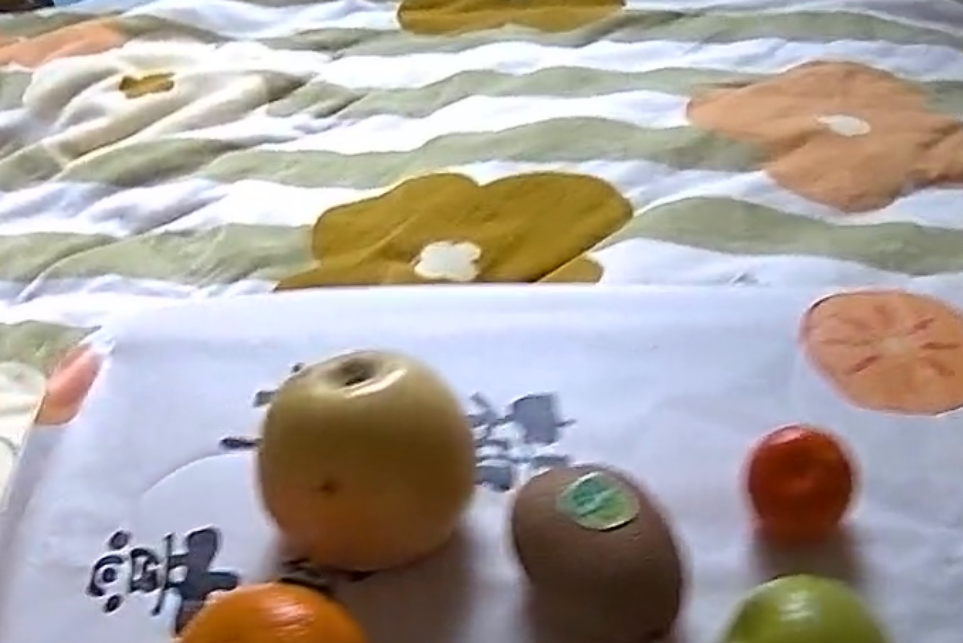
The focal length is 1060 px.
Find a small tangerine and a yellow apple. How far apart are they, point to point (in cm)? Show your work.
Small tangerine: at (797, 481), depth ≈ 32.9 cm
Yellow apple: at (363, 454), depth ≈ 32.3 cm
Offset across the image ≈ 14.0 cm
Depth offset = 32.9 - 32.3 = 0.6 cm
Straight-line distance = sqrt(offset across the image^2 + depth offset^2) = sqrt(14.0^2 + 0.6^2) = 14.0 cm
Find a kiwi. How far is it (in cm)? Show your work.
Position in the image: (597, 554)
Opposite edges: (530, 582), (670, 529)
Apparent span = sqrt((670 - 530)^2 + (582 - 529)^2) = 150 px
True span ≈ 4.6 cm
Depth = focal length * true span / apparent span = 1060 * 4.6 / 150 = 32.5 cm
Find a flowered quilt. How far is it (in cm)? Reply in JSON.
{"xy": [579, 146], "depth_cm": 89.1}
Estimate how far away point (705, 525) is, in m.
0.35
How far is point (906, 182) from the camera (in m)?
0.83
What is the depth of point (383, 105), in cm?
102.3
